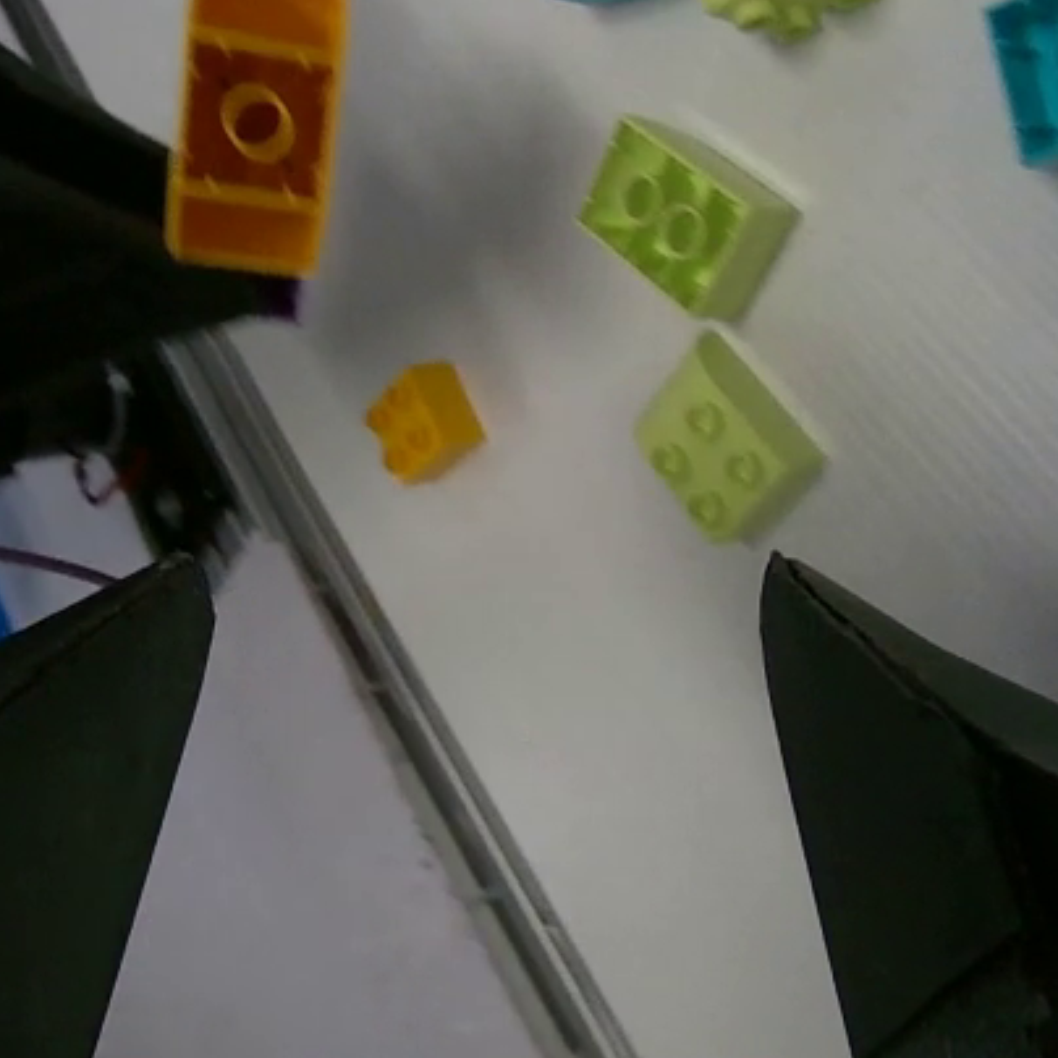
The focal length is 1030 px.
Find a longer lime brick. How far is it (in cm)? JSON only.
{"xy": [671, 205], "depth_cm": 25.8}
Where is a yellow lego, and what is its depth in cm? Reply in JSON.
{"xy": [420, 420], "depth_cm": 34.5}
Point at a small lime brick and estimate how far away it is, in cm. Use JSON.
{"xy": [734, 459], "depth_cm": 25.4}
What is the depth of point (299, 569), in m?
0.452
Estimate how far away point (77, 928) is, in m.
0.104
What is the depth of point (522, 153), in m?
0.317
